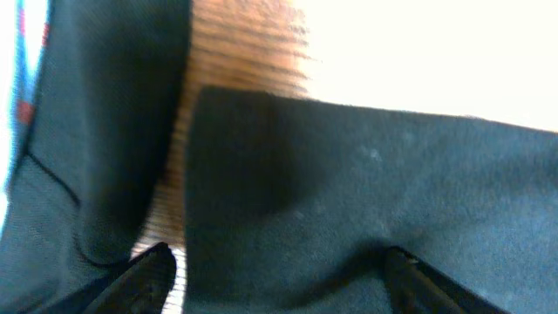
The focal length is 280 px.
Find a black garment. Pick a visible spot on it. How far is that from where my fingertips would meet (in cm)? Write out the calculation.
Where the fingertips would meet: pixel (277, 258), depth ~ 9.5 cm
Black garment: pixel (91, 162), depth ~ 8.3 cm
Forward = object depth - fingertip depth = 8.3 - 9.5 = -1.2 cm
Right of the fingertips ~ -5.4 cm
Down from the fingertips ~ -3.2 cm
Distance = sqrt(forward**2 + right**2 + down**2) = sqrt((-1.2)**2 + (-5.4)**2 + (-3.2)**2) = 6.4 cm
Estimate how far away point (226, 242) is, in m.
0.099
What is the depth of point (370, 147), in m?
0.091
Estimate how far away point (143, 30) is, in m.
0.079
